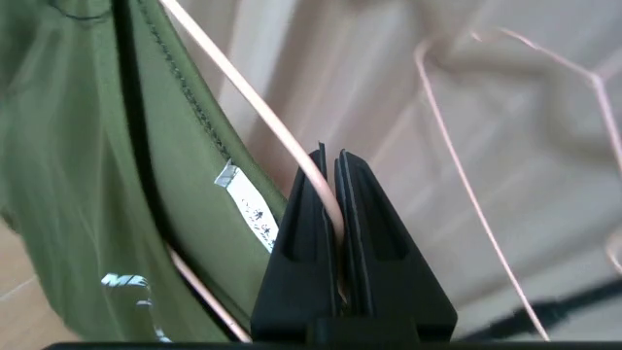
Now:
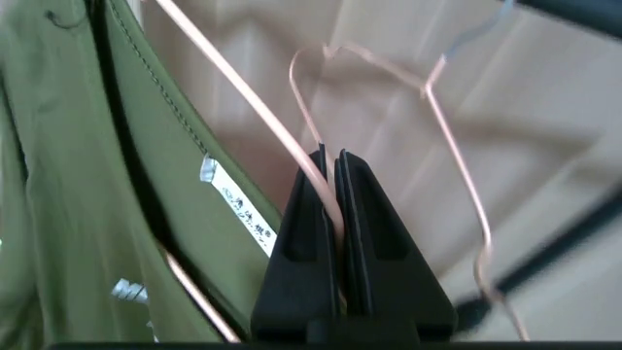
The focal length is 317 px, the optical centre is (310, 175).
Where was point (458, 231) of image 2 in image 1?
[532, 247]
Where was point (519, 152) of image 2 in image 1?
out of view
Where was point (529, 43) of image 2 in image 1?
out of view
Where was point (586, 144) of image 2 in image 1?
out of view
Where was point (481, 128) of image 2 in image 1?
[602, 146]
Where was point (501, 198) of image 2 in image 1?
[594, 225]
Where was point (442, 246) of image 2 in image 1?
[509, 258]
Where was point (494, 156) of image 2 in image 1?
[605, 178]
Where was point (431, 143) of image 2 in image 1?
[539, 150]
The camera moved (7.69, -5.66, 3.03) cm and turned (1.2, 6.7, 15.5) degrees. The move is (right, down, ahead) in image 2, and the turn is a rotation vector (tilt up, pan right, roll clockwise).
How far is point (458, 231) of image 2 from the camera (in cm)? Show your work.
Match in image 1: (532, 247)
Lens distortion: small
Without the rotation = (532, 247) rotated by (-1.2, -6.7, -15.5) degrees = (492, 195)
Shift in y = 195 - 231 = -36 px
Pixels from centre = 195 - 175 = 20 px
Depth = (focal length × move down - pixels from centre × move ahead) / shift = (317 × (-5.66) - 20 × 3.03) / (-36) = (-1794.22 - 60.6) / (-36) = -1854.82 / (-36) = 51.5 cm
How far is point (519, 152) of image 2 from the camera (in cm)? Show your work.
Match in image 1: out of view, so can't triangulate
Estimated depth ≈ 40.8 cm
